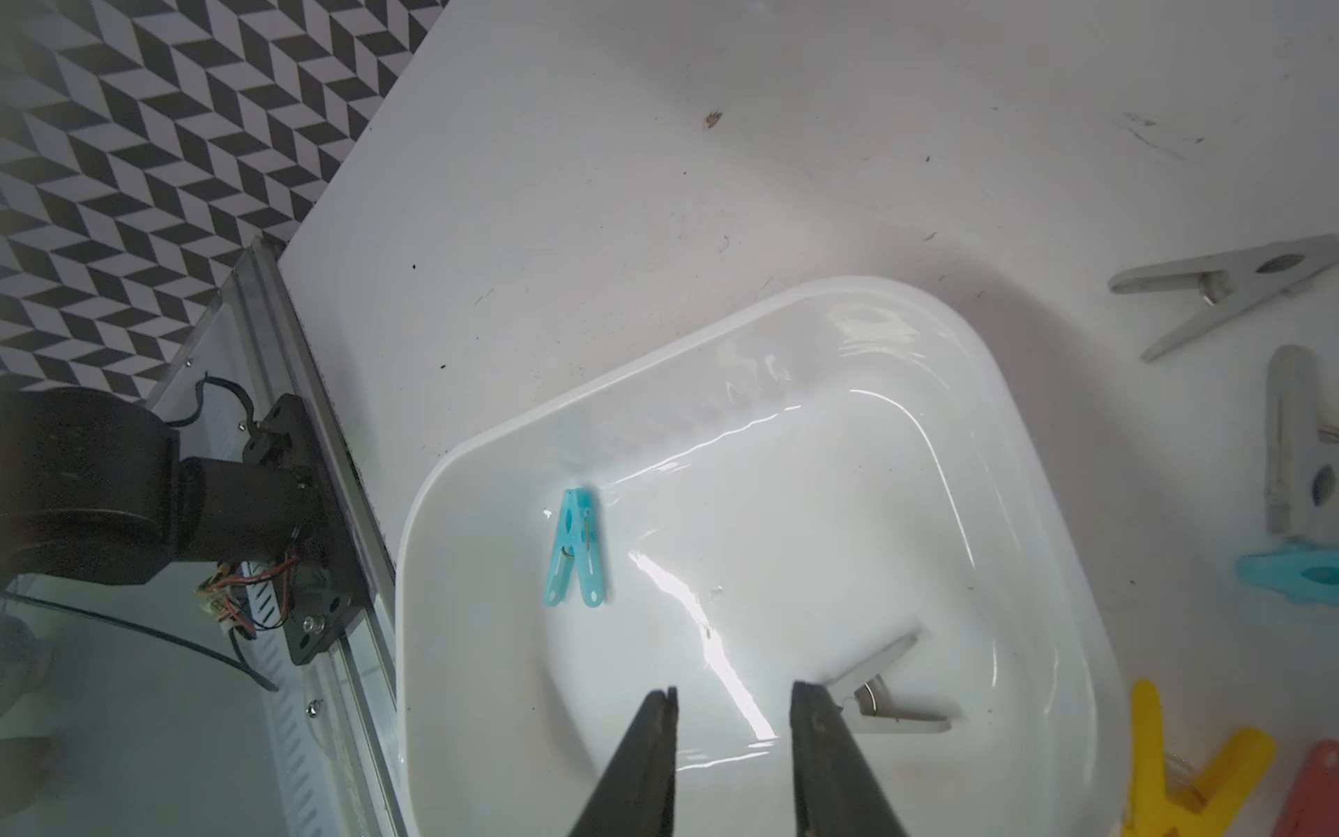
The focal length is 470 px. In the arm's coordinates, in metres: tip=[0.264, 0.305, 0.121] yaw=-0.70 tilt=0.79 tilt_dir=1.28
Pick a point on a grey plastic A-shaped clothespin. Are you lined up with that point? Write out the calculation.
Grey plastic A-shaped clothespin: at (1238, 280)
Spot straight below the gripper: (803, 631)
Offset right in the image ≈ 0.152 m
Offset up in the image ≈ 0.113 m
Image right, in the arm's axes = (cos(yaw), sin(yaw)) = (cos(-0.70), sin(-0.70)) = (0.765, -0.644)
Image up, in the arm's axes = (-sin(yaw), cos(yaw)) = (0.644, 0.765)
Move = offset right × image right + offset up × image up = 0.152 × (0.765, -0.644) + 0.113 × (0.644, 0.765) = (0.189, -0.011) m
Target = tip + move = (0.264, 0.305) + (0.189, -0.011) = (0.453, 0.294) m
Length of the move = √(0.189² + (-0.011)²) = 0.189 m
Lined up (within 0.02 m)? 0.189 ≥ 0.02, so no
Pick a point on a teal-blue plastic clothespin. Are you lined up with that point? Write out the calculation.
Teal-blue plastic clothespin: at (579, 533)
Spot straight below the gripper: (803, 631)
Offset right in the image ≈ -0.107 m
Offset up in the image ≈ 0.038 m
Image right, in the arm's axes = (cos(yaw), sin(yaw)) = (cos(-0.70), sin(-0.70)) = (0.765, -0.644)
Image up, in the arm's axes = (-sin(yaw), cos(yaw)) = (0.644, 0.765)
Move = offset right × image right + offset up × image up = -0.107 × (0.765, -0.644) + 0.038 × (0.644, 0.765) = (-0.057, 0.098) m
Target = tip + move = (0.264, 0.305) + (-0.057, 0.098) = (0.207, 0.403) m
Length of the move = √((-0.057)² + 0.098²) = 0.113 m
Lined up (within 0.02 m)? 0.113 ≥ 0.02, so no
